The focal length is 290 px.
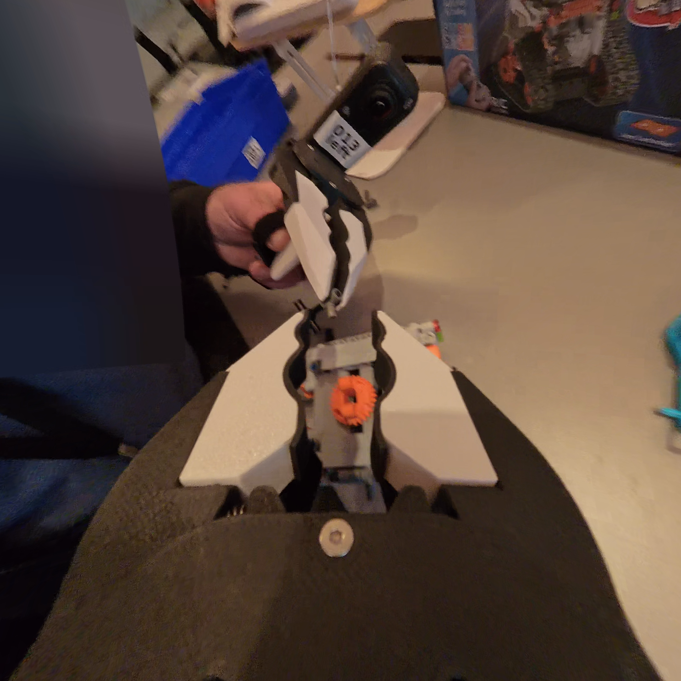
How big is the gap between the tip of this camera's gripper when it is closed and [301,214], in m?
0.069

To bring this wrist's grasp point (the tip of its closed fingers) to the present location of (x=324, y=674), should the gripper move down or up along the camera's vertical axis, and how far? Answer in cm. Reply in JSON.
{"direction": "down", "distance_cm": 5.8}

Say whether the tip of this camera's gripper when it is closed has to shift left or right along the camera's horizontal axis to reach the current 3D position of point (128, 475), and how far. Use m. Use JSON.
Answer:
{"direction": "left", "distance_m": 0.047}

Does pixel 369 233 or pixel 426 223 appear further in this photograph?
pixel 426 223

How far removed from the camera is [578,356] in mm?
215

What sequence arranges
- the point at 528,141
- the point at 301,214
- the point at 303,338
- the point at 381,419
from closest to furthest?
the point at 381,419 < the point at 303,338 < the point at 301,214 < the point at 528,141

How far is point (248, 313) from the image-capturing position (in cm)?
39.9

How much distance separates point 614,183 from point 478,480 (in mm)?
336

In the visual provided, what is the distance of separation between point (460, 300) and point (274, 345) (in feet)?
0.733

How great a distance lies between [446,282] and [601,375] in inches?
5.61

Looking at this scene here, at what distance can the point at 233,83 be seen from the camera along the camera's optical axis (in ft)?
1.874

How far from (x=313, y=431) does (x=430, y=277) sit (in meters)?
0.205

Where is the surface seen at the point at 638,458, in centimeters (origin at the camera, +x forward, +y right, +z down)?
(18.0, 18.7, 7.4)

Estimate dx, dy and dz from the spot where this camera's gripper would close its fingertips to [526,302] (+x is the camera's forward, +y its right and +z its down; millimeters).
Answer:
(94, 161, -18)

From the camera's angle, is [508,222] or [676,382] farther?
[508,222]

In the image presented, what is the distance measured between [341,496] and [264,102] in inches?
25.78

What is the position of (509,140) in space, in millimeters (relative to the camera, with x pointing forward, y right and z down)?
(328, 194, -229)

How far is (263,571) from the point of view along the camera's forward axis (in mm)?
45

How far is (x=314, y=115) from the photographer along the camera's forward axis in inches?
22.25

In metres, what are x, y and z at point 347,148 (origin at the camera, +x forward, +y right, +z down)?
(0.239, 0.006, -0.161)

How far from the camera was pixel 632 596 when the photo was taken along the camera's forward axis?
159mm

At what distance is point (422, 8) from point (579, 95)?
51.0 cm

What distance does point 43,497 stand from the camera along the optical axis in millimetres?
185

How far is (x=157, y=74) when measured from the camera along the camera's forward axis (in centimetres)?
440.0

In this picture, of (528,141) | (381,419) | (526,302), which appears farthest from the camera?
(528,141)

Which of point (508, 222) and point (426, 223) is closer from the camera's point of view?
point (508, 222)

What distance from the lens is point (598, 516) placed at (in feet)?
0.580
